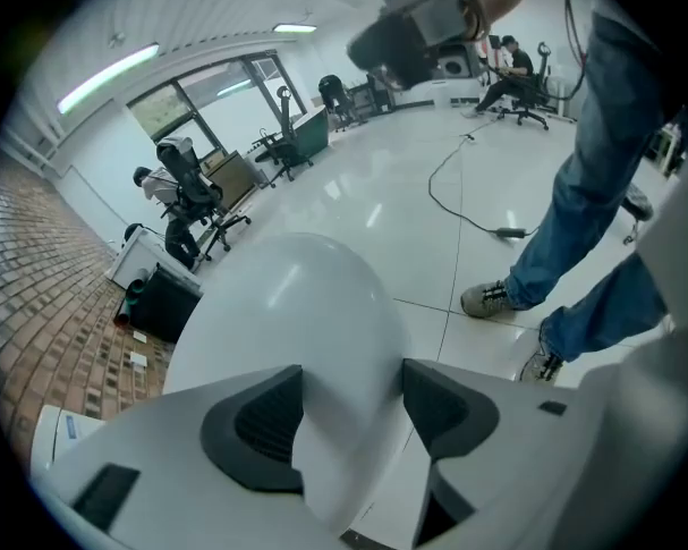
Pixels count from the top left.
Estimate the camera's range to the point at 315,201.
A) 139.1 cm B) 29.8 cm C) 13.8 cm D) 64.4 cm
A
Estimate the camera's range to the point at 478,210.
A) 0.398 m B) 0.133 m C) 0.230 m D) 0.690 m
D
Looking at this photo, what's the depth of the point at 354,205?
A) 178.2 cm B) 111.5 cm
B
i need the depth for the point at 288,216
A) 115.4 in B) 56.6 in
B
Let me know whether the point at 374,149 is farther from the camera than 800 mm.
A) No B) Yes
B
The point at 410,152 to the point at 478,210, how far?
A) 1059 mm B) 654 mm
A
